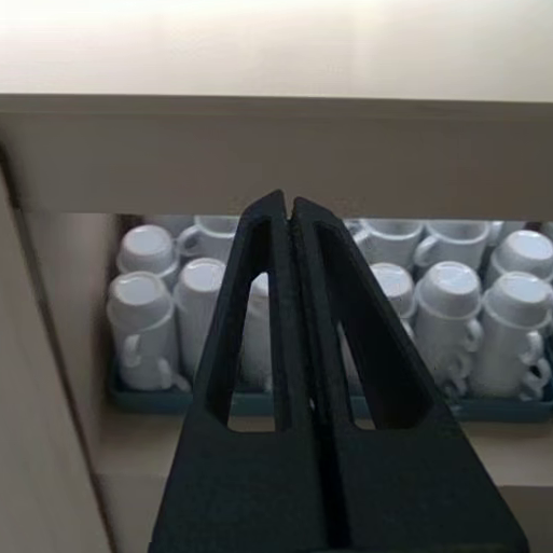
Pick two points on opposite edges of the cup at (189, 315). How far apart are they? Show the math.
Real size ~ 11.8 cm
Edge pixels: (180, 354), (205, 258)
Size in pixels = sqrt((205 - 180)**2 + (354 - 258)**2) = 99 px
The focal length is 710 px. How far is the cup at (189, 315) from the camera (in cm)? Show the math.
Depth = focal length * real size / size in pixels = 710 * 11.8 / 99 = 84.6 cm
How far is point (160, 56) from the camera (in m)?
0.486
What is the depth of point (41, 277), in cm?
58.2
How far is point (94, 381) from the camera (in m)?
0.786
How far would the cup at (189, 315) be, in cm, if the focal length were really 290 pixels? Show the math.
Depth = focal length * real size / size in pixels = 290 * 11.8 / 99 = 34.6 cm
